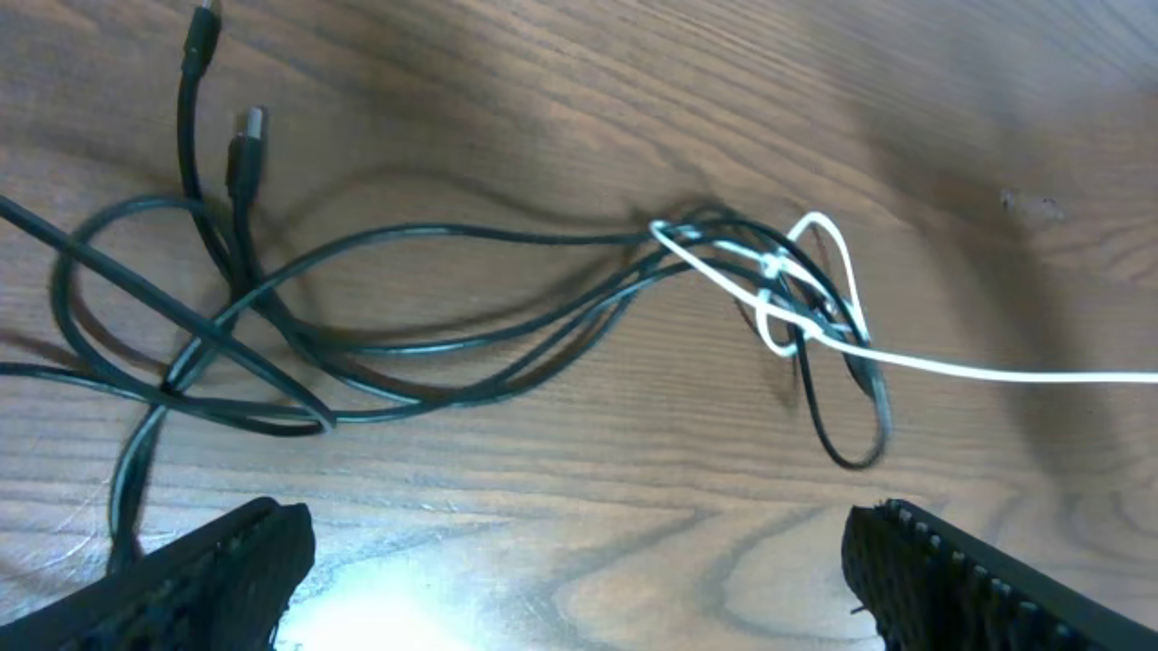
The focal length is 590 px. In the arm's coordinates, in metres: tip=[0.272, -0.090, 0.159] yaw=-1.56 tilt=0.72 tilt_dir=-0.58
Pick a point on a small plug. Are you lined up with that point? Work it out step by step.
Small plug: at (203, 35)
Going straight down, the gripper lands at: (402, 452)
Error right in the image ~ -0.084 m
Error up in the image ~ 0.162 m
Image right, in the arm's axes = (cos(yaw), sin(yaw)) = (cos(-1.56), sin(-1.56)) = (0.011, -1.000)
Image up, in the arm's axes = (-sin(yaw), cos(yaw)) = (1.000, 0.011)
Move = error right * image right + error up * image up = -0.084 * (0.011, -1.000) + 0.162 * (1.000, 0.011) = (0.161, 0.086) m
Target = tip + move = (0.272, -0.090) + (0.161, 0.086) = (0.433, -0.004) m
Length of the move = sqrt(0.161**2 + 0.086**2) = 0.183 m
Lined up (within 0.02 m)? 0.183 >= 0.02, so no
